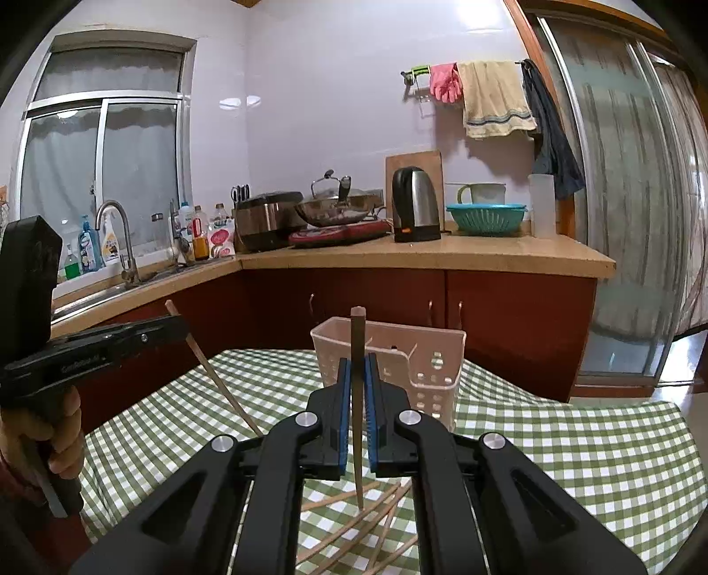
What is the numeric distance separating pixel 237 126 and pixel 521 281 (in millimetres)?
1801

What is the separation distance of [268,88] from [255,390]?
176.0 cm

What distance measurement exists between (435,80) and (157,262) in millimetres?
1504

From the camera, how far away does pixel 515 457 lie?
0.179ft

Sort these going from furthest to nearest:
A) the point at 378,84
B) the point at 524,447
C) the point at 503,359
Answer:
the point at 378,84, the point at 503,359, the point at 524,447

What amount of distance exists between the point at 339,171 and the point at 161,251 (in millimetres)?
998

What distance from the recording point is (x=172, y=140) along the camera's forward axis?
1.19 metres

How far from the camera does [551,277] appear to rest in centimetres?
47.7

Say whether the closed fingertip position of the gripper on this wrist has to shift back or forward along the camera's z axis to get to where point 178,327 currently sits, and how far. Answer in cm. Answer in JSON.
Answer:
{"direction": "forward", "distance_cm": 3.7}

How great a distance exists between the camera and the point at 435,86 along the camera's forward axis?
78.7 centimetres

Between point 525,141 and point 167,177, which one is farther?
point 167,177

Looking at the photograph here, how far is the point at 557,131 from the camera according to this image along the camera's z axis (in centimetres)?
64.1

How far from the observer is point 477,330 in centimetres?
60.2

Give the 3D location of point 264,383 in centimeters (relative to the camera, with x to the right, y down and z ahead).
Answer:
(-17.7, 16.5, 48.9)

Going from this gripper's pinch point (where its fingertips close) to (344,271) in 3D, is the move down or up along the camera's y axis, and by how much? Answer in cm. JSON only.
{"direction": "up", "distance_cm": 10.9}

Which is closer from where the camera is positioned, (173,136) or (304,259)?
(304,259)

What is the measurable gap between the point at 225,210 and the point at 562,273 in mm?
1380

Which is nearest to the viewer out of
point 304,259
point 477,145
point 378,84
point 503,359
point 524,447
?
point 524,447

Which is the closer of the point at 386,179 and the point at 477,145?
the point at 477,145

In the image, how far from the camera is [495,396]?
1.464ft

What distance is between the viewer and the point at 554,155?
69.0 centimetres

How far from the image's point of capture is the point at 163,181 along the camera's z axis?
1212 mm

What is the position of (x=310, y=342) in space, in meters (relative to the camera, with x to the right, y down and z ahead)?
(-0.150, 0.146, 0.889)

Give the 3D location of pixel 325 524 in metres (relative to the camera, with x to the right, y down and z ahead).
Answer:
(-0.032, 0.238, 0.211)

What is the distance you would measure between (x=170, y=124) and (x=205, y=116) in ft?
0.89

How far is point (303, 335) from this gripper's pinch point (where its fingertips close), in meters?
0.79

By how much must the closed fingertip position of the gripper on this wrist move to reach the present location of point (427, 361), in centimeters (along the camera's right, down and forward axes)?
(8.9, 4.2, 19.7)
